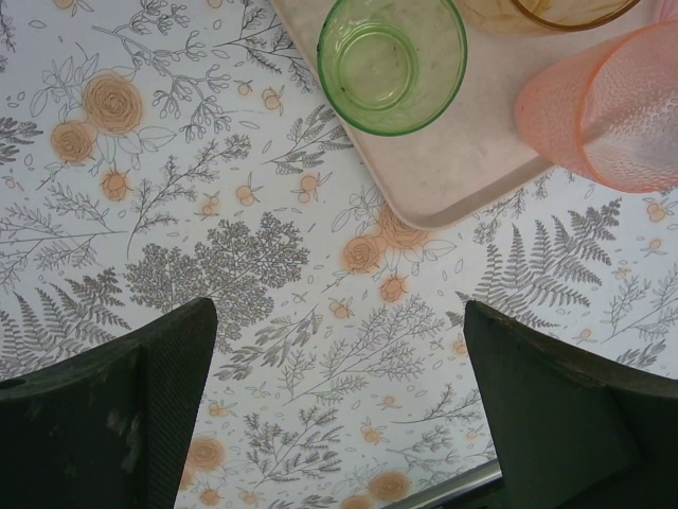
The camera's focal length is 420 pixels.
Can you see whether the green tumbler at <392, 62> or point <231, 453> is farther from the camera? point <231, 453>
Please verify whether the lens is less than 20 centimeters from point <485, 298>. No.
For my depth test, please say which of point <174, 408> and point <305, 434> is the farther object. point <305, 434>
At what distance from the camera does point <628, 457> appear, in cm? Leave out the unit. 6.3
